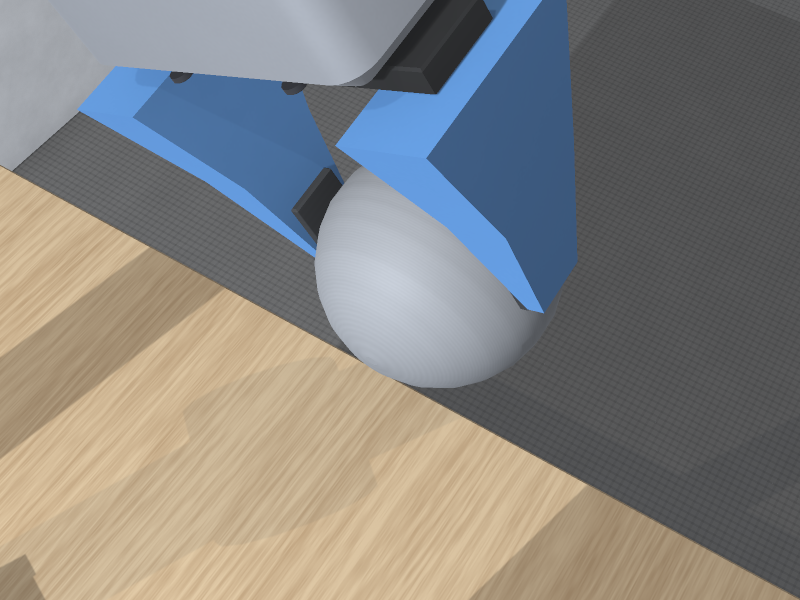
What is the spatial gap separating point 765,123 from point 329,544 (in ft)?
4.73

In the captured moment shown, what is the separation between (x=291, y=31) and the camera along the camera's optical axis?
0.20 m

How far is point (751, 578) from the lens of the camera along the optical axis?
607mm

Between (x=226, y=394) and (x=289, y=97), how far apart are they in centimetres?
39.3

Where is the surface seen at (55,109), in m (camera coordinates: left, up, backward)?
(0.487, 0.269, -1.741)

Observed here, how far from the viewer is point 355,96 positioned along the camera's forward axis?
72.84 inches

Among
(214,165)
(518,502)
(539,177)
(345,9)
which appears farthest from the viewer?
(518,502)

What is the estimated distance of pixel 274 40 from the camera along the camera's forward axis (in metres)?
0.20

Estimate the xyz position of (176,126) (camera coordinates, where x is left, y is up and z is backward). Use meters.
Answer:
(0.047, 0.037, -0.260)

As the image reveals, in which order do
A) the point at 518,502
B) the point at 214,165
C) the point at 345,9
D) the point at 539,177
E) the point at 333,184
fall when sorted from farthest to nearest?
the point at 518,502
the point at 333,184
the point at 214,165
the point at 539,177
the point at 345,9

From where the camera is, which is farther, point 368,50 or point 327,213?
point 327,213

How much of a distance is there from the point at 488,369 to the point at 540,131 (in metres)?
0.07

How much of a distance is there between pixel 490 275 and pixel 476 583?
37.3cm

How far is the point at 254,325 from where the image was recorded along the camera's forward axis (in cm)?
68.3

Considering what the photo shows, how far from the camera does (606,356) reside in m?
1.59

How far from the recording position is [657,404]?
154.7 centimetres

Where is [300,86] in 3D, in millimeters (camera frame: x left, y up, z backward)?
(18, 38, -217)

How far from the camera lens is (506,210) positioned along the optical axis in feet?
0.72

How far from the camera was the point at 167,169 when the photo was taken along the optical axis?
1.74 m

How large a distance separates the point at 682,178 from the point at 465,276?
1592mm

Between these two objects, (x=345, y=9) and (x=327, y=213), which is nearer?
(x=345, y=9)

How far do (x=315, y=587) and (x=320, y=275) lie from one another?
0.35m

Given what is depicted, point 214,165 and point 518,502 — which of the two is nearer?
point 214,165
